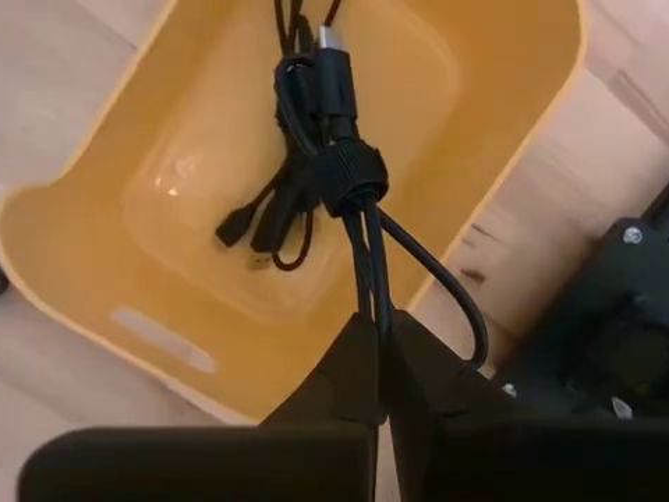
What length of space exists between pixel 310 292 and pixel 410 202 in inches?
2.81

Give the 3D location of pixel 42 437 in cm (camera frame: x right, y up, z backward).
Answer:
(-16.2, -10.3, -24.7)

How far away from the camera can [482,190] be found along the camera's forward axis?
172 millimetres

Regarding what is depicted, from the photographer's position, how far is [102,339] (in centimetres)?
15.9

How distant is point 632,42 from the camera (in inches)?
9.79

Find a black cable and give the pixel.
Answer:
(340, 168)

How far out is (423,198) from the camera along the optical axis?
0.214m

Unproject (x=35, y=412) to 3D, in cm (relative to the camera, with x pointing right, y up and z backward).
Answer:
(-16.4, -8.8, -24.4)

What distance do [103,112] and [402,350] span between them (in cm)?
15.6

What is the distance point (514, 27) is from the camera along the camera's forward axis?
0.187 m

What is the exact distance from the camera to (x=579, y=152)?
0.835 ft

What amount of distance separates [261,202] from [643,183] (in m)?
0.221

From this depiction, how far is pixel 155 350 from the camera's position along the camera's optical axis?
6.71 inches

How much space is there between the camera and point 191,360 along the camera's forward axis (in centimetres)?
17.9

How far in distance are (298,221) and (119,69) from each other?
11.5 centimetres

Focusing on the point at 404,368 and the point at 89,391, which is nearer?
the point at 404,368

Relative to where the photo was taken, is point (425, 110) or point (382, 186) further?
point (425, 110)
